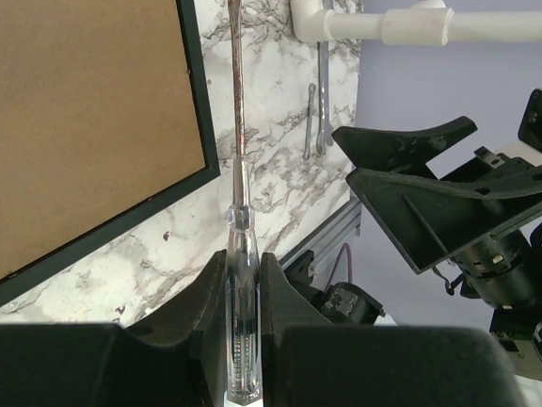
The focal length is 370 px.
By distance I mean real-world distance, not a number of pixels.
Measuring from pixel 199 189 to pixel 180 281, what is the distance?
3.92 inches

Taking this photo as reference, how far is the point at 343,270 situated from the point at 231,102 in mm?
521

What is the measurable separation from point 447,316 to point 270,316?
820 millimetres

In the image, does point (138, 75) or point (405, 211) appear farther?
point (138, 75)

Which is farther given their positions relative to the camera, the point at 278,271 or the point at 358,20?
the point at 358,20

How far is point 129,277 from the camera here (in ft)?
1.089

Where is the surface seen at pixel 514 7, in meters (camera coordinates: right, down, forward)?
(0.338, -0.273, 0.523)

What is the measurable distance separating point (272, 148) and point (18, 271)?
0.315m

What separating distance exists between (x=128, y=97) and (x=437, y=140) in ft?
0.844

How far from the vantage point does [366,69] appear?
0.662 meters

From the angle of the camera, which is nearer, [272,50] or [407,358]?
[407,358]

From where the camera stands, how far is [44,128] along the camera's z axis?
0.769 feet

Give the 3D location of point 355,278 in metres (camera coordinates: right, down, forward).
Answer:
(0.198, 0.177, 0.869)

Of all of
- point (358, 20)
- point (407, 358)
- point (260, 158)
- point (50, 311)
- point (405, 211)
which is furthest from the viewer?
point (260, 158)

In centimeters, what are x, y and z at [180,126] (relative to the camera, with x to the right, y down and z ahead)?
(-8.1, -6.8, 32.7)

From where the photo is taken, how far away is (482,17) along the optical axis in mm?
347

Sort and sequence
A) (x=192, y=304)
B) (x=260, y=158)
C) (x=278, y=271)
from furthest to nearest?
(x=260, y=158) > (x=278, y=271) > (x=192, y=304)

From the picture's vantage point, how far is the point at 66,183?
0.832ft

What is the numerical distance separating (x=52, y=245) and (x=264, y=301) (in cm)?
22.3

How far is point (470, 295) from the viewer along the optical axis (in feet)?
1.139

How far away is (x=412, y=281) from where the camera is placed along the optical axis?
0.794 m

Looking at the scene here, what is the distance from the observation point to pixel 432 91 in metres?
0.621

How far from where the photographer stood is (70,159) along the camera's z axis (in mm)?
253
